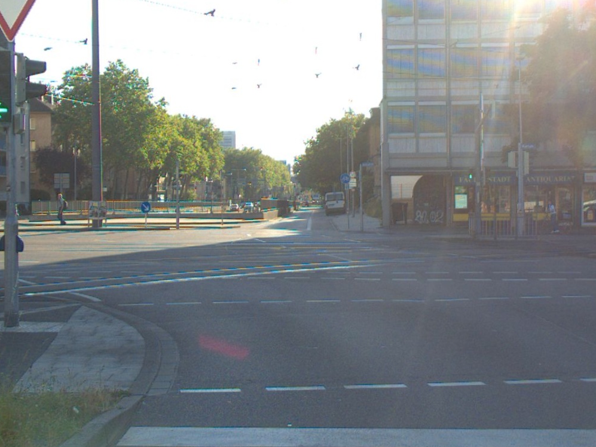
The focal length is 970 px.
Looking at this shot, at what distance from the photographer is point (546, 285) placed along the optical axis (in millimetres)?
16941

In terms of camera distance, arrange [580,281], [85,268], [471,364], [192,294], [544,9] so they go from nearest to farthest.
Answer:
[471,364] < [192,294] < [580,281] < [85,268] < [544,9]

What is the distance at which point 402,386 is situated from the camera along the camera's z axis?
8017mm

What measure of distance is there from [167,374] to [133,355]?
115 cm

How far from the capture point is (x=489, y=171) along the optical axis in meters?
53.7

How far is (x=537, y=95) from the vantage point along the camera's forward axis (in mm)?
53952

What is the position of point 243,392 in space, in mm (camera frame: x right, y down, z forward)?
(-439, 1298, 7851)

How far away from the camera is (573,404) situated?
7351 millimetres

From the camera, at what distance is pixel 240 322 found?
12.2 metres

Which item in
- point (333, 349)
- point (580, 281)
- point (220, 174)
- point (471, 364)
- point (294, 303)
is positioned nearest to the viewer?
point (471, 364)

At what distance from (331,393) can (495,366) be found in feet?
6.28

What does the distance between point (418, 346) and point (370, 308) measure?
3619 mm

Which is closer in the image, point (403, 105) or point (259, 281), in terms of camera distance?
point (259, 281)

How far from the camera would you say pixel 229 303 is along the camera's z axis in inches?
562

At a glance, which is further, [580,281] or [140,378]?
[580,281]

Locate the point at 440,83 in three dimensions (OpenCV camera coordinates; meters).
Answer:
(8.10, -7.60, 54.55)

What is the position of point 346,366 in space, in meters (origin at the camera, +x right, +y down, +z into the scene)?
(0.45, 1.28, 9.06)

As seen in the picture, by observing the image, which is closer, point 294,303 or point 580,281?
point 294,303

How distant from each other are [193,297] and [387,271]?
5990mm

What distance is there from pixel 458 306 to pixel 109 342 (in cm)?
570

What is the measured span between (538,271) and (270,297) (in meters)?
7.19

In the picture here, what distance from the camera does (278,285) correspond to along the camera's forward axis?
682 inches

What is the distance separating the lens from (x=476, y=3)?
54.3 m
